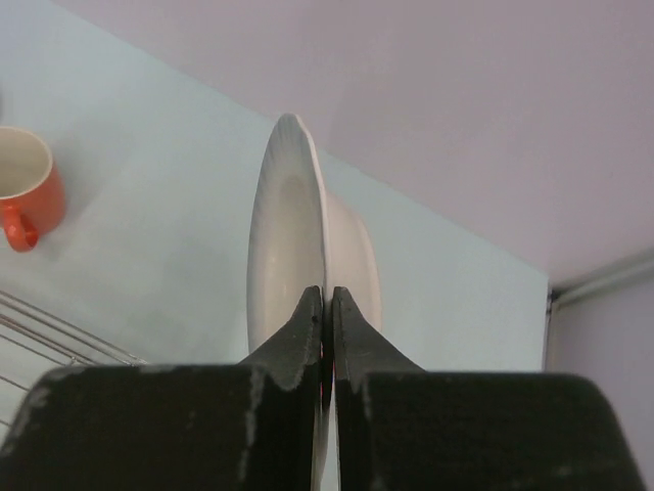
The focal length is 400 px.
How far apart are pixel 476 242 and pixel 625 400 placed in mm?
288

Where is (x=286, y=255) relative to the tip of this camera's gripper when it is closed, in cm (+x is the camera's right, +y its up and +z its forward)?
(-2.5, 1.3, 8.0)

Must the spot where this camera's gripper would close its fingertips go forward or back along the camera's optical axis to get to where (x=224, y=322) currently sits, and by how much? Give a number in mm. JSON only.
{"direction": "forward", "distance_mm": 321}

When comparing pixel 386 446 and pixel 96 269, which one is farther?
pixel 96 269

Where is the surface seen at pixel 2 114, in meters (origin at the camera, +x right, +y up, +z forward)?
(-0.406, 0.166, 0.488)

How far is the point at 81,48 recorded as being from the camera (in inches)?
22.24

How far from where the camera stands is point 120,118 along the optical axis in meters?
0.538

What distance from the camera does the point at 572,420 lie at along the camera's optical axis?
31 millimetres

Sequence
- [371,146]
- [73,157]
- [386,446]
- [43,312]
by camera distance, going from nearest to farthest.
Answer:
[386,446] < [43,312] < [73,157] < [371,146]

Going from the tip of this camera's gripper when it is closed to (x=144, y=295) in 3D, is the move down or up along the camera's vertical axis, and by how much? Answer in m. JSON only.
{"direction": "down", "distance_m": 0.036}

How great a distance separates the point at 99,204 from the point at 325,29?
1.128 feet

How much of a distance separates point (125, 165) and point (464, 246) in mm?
508

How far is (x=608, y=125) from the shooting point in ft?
1.459

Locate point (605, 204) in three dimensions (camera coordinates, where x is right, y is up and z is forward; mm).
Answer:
(365, 59, 526)

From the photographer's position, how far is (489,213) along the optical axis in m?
0.614

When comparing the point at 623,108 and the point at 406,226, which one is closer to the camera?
the point at 623,108

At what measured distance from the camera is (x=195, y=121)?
57.7 cm

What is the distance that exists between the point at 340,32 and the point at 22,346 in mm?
482

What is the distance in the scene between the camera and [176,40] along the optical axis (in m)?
0.564

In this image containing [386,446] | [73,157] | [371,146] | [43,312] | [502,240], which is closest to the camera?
[386,446]

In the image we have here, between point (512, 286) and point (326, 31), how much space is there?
0.467 metres

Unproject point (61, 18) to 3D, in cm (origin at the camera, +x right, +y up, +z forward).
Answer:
(-39.3, 33.4, 57.6)

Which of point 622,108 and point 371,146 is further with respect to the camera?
point 371,146

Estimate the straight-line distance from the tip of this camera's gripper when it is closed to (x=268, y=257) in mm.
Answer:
100

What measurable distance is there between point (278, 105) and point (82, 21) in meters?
0.316

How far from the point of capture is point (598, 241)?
581mm

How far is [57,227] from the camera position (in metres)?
0.454
